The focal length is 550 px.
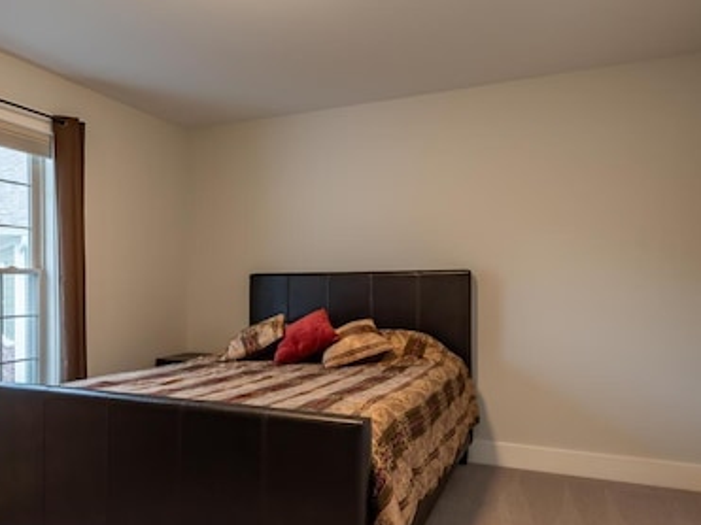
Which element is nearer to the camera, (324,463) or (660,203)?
(324,463)

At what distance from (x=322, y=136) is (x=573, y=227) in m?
1.81

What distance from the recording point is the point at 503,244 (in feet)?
12.2

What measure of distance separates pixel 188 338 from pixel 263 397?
241 centimetres

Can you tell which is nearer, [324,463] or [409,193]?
[324,463]

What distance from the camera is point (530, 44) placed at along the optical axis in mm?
3200

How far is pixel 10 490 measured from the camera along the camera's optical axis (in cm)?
198

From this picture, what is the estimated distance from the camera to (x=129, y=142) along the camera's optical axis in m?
3.85

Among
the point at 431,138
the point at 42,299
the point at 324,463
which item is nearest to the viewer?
the point at 324,463

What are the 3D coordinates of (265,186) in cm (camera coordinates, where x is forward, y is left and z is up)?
(429, 68, 58)

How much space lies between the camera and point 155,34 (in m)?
2.83

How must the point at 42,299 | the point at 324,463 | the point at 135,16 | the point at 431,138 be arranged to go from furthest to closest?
1. the point at 431,138
2. the point at 42,299
3. the point at 135,16
4. the point at 324,463

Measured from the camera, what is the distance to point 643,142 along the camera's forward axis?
3494 mm

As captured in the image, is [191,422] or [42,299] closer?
[191,422]

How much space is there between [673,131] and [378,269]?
1872mm

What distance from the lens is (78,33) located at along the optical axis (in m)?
2.76

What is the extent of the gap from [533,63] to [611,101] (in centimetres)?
53

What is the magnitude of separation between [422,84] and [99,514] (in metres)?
3.08

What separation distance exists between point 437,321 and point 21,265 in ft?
8.48

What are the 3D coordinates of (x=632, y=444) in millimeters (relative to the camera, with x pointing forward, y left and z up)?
(3406, -1653, -1098)

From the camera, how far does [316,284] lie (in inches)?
157

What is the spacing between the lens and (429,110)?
3900mm

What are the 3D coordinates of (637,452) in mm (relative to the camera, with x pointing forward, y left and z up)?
(3392, -1680, -1138)
